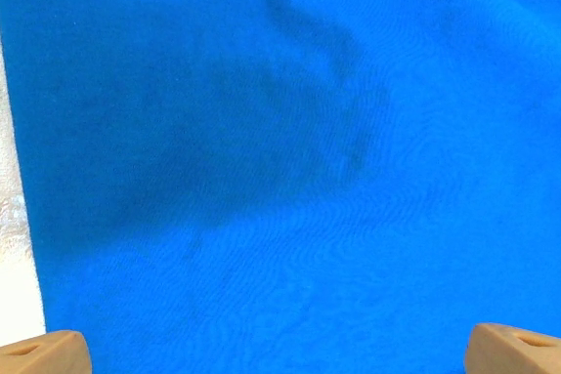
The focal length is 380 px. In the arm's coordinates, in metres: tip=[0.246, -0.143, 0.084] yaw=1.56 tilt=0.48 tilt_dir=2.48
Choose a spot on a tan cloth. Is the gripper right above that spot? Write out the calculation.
Tan cloth: pixel (1, 298)
Going straight down, the gripper lands at: (222, 273)
Offset right in the image ≈ -0.082 m
Offset up in the image ≈ -0.004 m
Image right, in the arm's axes = (cos(yaw), sin(yaw)) = (cos(1.56), sin(1.56)) = (0.011, 1.000)
Image up, in the arm's axes = (-sin(yaw), cos(yaw)) = (-1.000, 0.011)
Move = offset right × image right + offset up × image up = -0.082 × (0.011, 1.000) + (-0.004) × (-1.000, 0.011) = (0.003, -0.082) m
Goal = tip + move = (0.246, -0.143) + (0.003, -0.082) = (0.249, -0.225) m
Distance to move = √(0.003² + (-0.082)²) = 0.082 m
Lined up (within 0.02 m)? 0.082 ≥ 0.02, so no
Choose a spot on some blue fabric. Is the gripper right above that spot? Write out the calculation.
Blue fabric: pixel (296, 178)
Going straight down, the gripper lands at: (222, 273)
Offset right in the image ≈ 0.032 m
Offset up in the image ≈ 0.040 m
Image right, in the arm's axes = (cos(yaw), sin(yaw)) = (cos(1.56), sin(1.56)) = (0.011, 1.000)
Image up, in the arm's axes = (-sin(yaw), cos(yaw)) = (-1.000, 0.011)
Move = offset right × image right + offset up × image up = 0.032 × (0.011, 1.000) + 0.040 × (-1.000, 0.011) = (-0.040, 0.032) m
Goal = tip + move = (0.246, -0.143) + (-0.040, 0.032) = (0.206, -0.111) m
Distance to move = √((-0.040)² + 0.032²) = 0.051 m
Lined up (within 0.02 m)? 0.051 ≥ 0.02, so no
